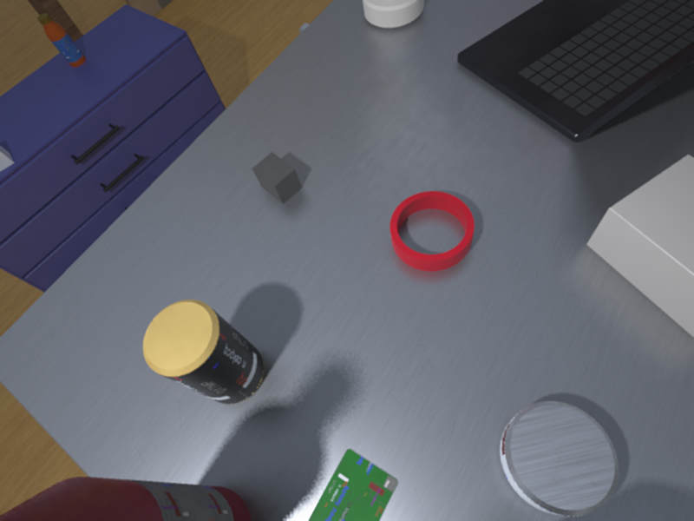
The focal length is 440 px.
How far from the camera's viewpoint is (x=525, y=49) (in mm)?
609

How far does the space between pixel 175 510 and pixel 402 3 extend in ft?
2.300

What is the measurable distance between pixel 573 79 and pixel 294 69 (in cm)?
40.0

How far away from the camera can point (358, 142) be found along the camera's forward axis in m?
0.592

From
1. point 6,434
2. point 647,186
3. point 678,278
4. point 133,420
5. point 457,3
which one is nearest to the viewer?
point 678,278

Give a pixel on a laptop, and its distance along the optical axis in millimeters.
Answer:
(585, 58), 581 millimeters

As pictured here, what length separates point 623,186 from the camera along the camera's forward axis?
49.6cm

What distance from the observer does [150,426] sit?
450mm

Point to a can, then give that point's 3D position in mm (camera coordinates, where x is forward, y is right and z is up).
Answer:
[559,459], at (348, 169, -158)

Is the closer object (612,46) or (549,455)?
(549,455)

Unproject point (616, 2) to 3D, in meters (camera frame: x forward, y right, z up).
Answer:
(0.625, 0.385, 0.369)

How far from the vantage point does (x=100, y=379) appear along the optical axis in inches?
19.09

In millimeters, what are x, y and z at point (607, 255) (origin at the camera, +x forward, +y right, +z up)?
(449, 267, 5)

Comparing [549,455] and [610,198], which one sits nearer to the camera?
[549,455]

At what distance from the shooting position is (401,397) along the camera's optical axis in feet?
1.392

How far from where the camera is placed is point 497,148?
0.550 meters

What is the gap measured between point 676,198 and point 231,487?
493mm

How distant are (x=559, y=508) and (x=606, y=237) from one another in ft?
0.833

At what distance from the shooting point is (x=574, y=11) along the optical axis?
24.79 inches
